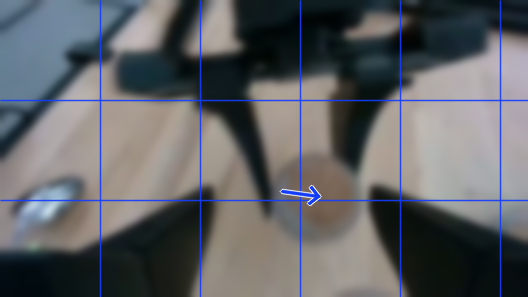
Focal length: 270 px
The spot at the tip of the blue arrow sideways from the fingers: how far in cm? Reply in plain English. With respect to the gripper tips, the lateral displacement of the spot at the tip of the blue arrow is 1.2 centimetres right.
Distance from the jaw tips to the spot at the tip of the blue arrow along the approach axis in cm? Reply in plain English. Only counting the approach direction, the spot at the tip of the blue arrow is forward of the fingertip plane by 0.6 centimetres.
